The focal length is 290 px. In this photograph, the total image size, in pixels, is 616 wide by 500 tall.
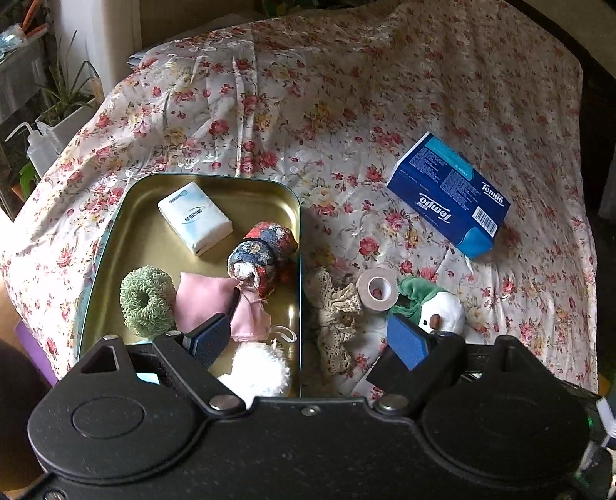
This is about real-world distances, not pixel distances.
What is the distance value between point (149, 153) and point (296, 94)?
21.6cm

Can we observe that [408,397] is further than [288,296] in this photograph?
No

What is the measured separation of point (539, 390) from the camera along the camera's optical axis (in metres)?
0.05

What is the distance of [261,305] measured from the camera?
0.816 ft

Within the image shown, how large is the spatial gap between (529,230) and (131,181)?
0.62 metres

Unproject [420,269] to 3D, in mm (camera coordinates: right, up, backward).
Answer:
(135, -23, -339)

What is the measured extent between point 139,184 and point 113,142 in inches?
4.34

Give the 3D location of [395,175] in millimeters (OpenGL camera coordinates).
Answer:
(105, 95, -343)

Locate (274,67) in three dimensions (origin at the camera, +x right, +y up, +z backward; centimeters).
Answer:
(-5.2, 25.9, -34.6)

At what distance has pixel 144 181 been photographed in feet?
0.95

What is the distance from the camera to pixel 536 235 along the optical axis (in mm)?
398

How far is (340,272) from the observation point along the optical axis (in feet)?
1.06

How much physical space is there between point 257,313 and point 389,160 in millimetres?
290

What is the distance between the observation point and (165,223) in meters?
0.30

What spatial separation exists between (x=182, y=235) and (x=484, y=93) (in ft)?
2.41

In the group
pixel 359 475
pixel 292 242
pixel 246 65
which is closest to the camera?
pixel 359 475

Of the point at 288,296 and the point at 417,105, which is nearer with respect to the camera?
the point at 288,296

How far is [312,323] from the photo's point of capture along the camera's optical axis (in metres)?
0.27

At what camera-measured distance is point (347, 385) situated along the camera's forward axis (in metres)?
0.27

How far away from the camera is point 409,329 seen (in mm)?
113

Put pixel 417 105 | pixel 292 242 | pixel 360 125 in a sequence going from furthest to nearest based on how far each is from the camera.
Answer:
1. pixel 417 105
2. pixel 360 125
3. pixel 292 242

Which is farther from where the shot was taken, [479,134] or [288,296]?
[479,134]

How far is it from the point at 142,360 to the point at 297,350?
17.6 cm
